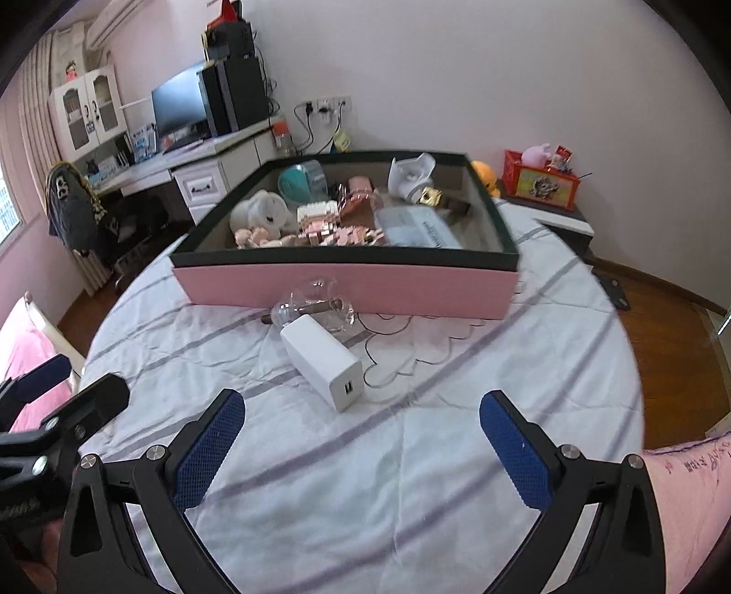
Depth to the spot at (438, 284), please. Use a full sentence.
The camera sees the spot at (438, 284) at a depth of 0.181 metres.
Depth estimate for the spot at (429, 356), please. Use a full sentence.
From the look of it, the spot at (429, 356) is 0.181 metres from the camera.
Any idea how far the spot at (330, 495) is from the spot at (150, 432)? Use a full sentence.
The distance separating the spot at (330, 495) and the spot at (150, 432) is roughly 0.140 metres.
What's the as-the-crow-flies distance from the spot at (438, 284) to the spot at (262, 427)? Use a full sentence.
The actual distance between the spot at (438, 284) and the spot at (262, 427) is close to 0.146 metres.
